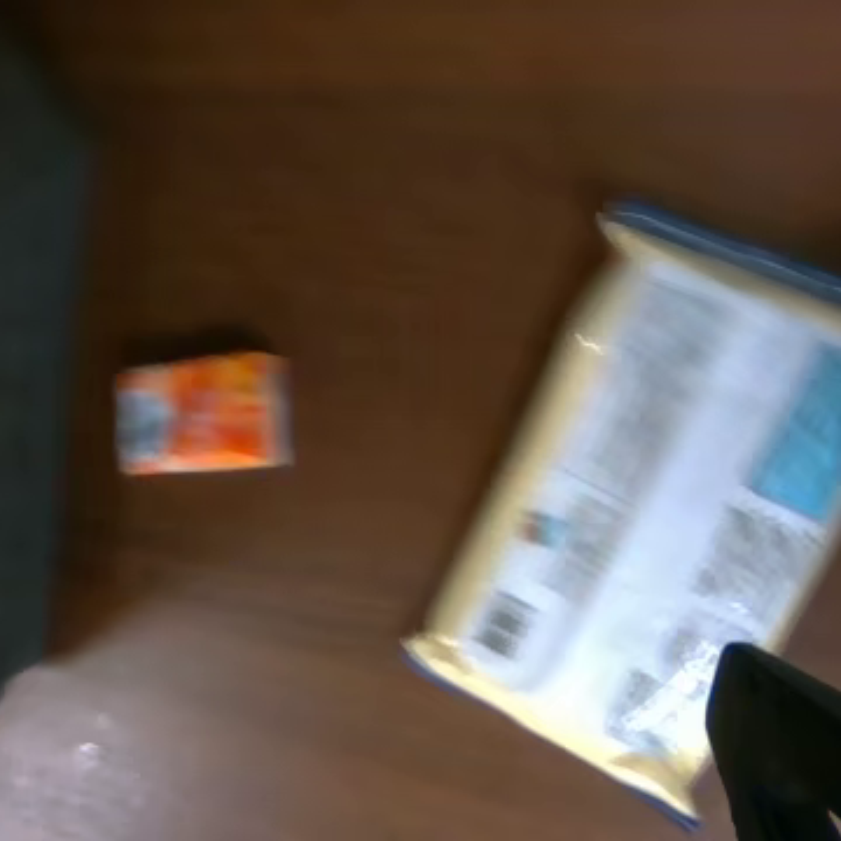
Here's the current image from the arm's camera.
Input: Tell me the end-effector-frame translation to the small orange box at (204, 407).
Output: left by 65 mm, then down by 79 mm, then forward by 252 mm
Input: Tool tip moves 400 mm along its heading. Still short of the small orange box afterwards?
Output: no
